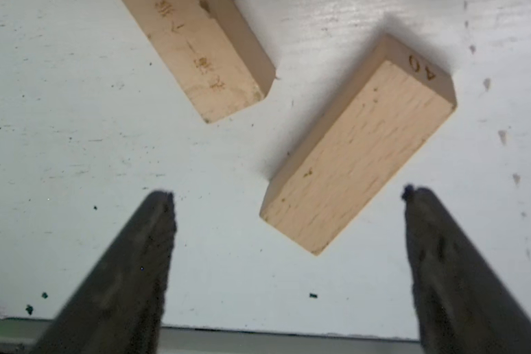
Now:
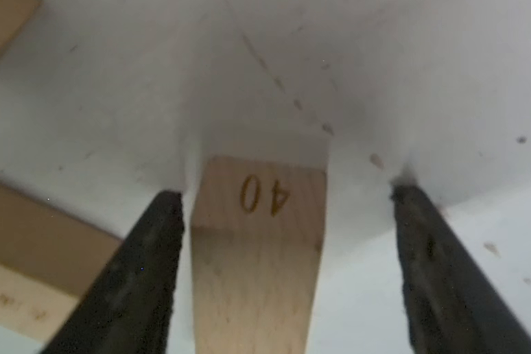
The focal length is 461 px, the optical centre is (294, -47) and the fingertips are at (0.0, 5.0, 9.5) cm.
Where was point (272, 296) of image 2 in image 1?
[395, 133]
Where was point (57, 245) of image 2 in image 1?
[247, 45]
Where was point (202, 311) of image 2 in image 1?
[338, 127]
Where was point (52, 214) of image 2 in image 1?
[244, 26]
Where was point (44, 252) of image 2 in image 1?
[240, 45]
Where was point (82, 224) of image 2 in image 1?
[257, 42]
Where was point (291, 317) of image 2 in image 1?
[395, 155]
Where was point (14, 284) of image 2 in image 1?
[223, 53]
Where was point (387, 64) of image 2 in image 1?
out of view
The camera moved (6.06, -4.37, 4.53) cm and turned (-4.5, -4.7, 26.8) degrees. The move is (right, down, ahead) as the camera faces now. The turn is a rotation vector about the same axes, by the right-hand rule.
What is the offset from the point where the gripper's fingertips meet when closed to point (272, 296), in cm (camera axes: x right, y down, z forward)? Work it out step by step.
Same point in image 1: (395, 133)
Lens distortion: small
Corrected for the turn = (395, 133) rotated by (4.5, 4.7, -26.8) degrees = (495, 25)
Shift in y = 25 - 296 = -271 px
Pixels from centre = 25 - (-47) = 72 px
Depth = (focal length * move down - pixels from centre * move ahead) / shift = (461 * (-4.37) - 72 * 4.53) / (-271) = (-2014.57 - 326.16) / (-271) = -2340.73 / (-271) = 8.6 cm
Right of the camera: about -0.4 cm
Down from the camera: about 6.0 cm
From the fingertips = (right, down, depth) - fingertips = (-0.4, 6.0, 8.6) - (0.0, 5.0, 9.5) = (-0.4, 1.0, -0.9) cm
Would closing now pinch that exact spot? yes
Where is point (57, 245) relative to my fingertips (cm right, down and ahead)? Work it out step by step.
Same point in image 1: (247, 45)
Lens distortion: small
Corrected for the turn = (247, 45) rotated by (4.5, 4.7, -26.8) degrees = (322, 11)
Shift in x = 322 - 57 = 265 px
Pixels from centre = 322 - 294 = 28 px
Depth = (focal length * move right - pixels from centre * move ahead) / shift = (461 * 6.06 - 28 * 4.53) / 265 = (2793.66 - 126.84) / 265 = 2666.82 / 265 = 10.1 cm
Right of the camera: about -5.3 cm
Down from the camera: about 6.0 cm
From the fingertips = (right, down, depth) - fingertips = (-5.3, 6.0, 10.1) - (0.0, 5.0, 9.5) = (-5.3, 1.0, 0.6) cm
Would closing now pinch that exact spot? no
